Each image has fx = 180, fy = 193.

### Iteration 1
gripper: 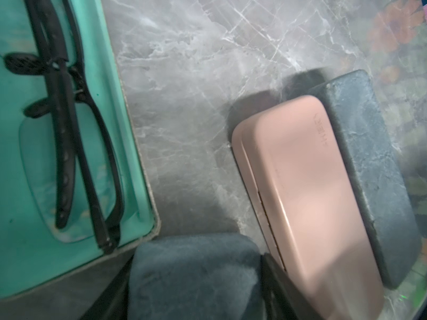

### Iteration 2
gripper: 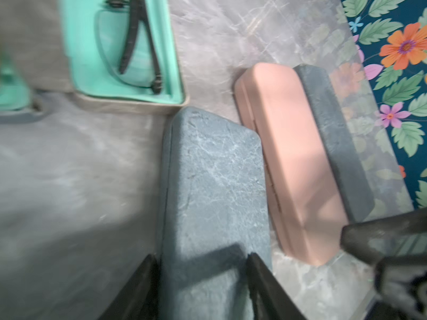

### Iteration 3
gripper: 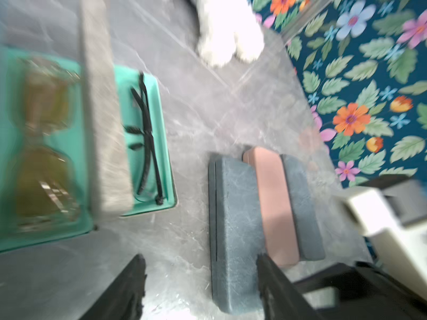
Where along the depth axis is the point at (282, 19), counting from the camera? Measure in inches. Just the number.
24.3

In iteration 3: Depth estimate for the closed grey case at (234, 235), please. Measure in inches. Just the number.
8.1

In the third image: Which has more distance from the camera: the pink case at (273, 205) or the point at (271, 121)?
point at (271, 121)

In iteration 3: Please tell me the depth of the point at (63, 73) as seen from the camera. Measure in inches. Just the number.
6.9

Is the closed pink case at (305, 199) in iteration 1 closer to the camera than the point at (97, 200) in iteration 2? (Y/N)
N

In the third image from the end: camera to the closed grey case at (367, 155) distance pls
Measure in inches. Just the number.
5.7

